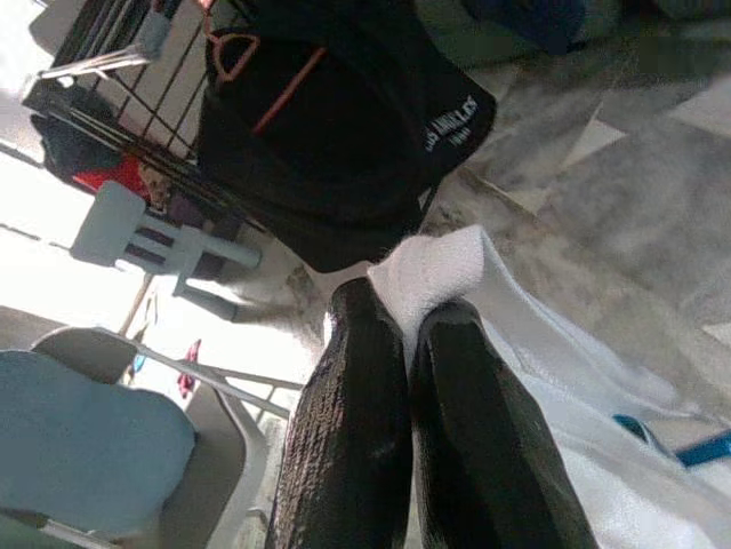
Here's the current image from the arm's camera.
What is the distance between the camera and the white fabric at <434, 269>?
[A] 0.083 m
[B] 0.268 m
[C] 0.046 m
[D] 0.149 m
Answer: [A]
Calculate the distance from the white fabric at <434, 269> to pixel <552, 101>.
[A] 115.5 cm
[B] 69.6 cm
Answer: [A]
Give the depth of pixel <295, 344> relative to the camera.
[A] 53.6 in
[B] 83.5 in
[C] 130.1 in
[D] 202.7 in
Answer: [A]
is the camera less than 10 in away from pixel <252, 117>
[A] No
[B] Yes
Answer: [A]
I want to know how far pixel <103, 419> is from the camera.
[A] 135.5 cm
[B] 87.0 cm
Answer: [B]
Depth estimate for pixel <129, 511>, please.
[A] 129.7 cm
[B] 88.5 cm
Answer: [B]
